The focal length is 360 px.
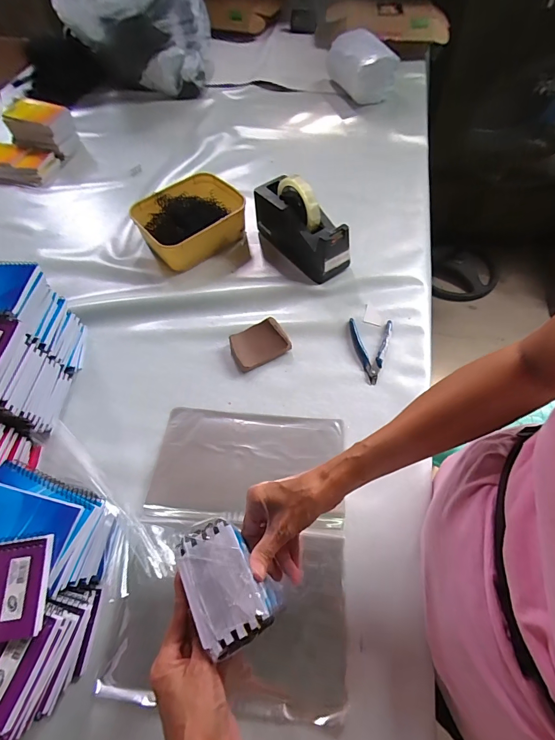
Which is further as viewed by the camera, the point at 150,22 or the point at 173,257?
the point at 150,22

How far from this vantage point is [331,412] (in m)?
0.538

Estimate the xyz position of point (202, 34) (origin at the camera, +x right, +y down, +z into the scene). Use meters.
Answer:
(-0.239, -1.063, 1.151)

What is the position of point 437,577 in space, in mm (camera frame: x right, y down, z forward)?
(151, 195, 342)

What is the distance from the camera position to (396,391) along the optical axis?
54.8 centimetres

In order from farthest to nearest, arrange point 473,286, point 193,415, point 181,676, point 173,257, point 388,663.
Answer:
point 473,286 → point 173,257 → point 193,415 → point 388,663 → point 181,676

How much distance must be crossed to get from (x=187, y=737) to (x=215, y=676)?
0.124ft

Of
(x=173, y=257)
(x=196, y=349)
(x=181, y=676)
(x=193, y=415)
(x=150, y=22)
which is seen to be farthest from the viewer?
(x=150, y=22)

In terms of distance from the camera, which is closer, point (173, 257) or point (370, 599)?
point (370, 599)

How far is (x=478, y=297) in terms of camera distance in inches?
70.25

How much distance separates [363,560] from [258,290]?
18.11 inches

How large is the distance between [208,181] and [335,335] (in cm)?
45.7

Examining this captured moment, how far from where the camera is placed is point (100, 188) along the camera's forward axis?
875 millimetres

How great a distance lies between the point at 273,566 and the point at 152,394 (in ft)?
1.070

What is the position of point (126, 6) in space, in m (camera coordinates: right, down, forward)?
(-0.398, -0.957, 0.955)

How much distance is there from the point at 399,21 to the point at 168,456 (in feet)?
5.198

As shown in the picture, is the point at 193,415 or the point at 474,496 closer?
the point at 474,496

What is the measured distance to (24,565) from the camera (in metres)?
0.349

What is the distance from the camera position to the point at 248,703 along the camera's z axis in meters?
0.365

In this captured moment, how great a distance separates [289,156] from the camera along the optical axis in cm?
93.8

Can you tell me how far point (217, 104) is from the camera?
1.066 m

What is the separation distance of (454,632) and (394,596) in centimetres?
10.8

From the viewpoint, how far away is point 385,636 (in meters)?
0.397
